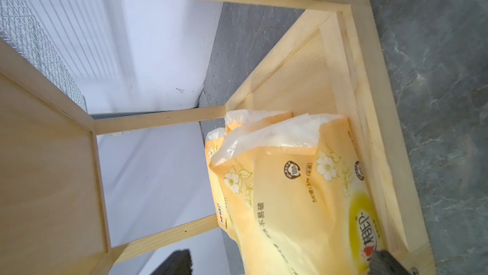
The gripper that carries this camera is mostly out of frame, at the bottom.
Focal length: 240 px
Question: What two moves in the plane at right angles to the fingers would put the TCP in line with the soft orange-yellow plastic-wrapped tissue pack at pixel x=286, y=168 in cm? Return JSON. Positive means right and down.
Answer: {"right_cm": 0.5, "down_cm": -1.0}

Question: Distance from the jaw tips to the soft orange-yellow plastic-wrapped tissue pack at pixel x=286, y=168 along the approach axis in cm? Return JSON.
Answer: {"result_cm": 5.0}

